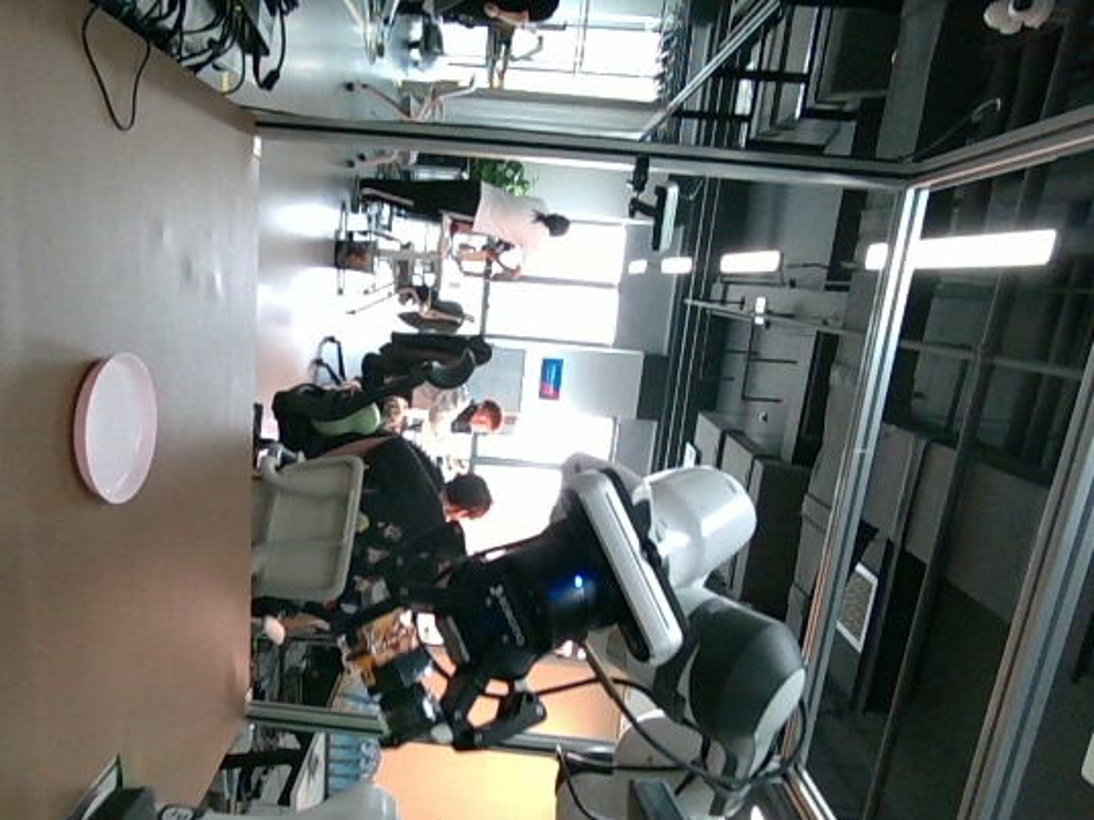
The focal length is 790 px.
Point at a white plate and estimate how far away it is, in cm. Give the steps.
Location: (117, 417)
Edges: (115, 355), (115, 502)
Span in pixels = 502 − 355 = 147 px
True span ≈ 18.3 cm
Depth = focal length × true span ÷ span in pixels = 790 × 18.3 ÷ 147 = 98.3 cm
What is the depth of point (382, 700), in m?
0.569
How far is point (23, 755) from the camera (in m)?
0.849
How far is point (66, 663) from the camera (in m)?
0.927
